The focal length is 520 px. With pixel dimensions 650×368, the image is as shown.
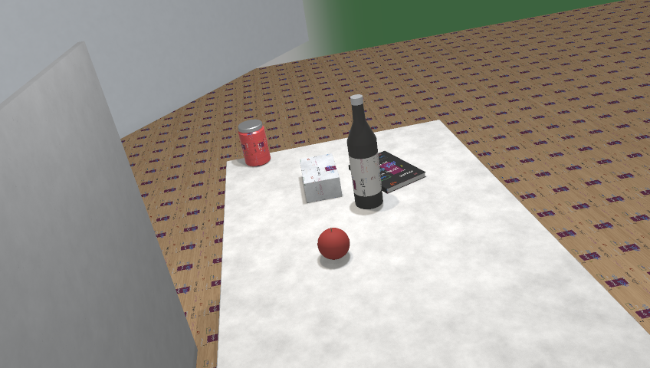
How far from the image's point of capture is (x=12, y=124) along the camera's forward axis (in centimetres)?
102.5

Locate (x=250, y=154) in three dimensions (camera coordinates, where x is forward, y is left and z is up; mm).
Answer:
(1665, 241, 95)

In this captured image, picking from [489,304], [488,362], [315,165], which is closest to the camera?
[488,362]

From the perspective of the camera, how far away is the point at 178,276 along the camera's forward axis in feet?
8.563

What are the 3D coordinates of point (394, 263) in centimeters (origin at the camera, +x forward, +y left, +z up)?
(115.2, -15.5, -17.7)

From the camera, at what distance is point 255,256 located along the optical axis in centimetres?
125.2

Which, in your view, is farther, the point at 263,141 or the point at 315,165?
the point at 263,141

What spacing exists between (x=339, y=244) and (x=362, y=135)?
288 millimetres

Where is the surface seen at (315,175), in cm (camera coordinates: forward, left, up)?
(143.7, 2.7, 2.2)

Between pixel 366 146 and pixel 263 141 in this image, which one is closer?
pixel 366 146

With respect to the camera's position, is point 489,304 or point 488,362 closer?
point 488,362

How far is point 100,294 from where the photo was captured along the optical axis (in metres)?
1.285

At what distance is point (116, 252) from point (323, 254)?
646mm

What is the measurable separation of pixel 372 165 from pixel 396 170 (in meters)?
0.208

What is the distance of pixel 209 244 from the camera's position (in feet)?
9.255

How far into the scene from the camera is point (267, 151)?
1.686 meters

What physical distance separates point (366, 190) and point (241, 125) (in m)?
0.536

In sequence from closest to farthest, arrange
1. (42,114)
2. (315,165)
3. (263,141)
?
1. (42,114)
2. (315,165)
3. (263,141)

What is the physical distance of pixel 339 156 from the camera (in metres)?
1.666

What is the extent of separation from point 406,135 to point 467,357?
95.9 centimetres

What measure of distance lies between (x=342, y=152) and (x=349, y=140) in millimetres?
397

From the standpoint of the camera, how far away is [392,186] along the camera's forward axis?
1.419 metres

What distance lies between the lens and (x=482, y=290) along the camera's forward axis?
103.7cm
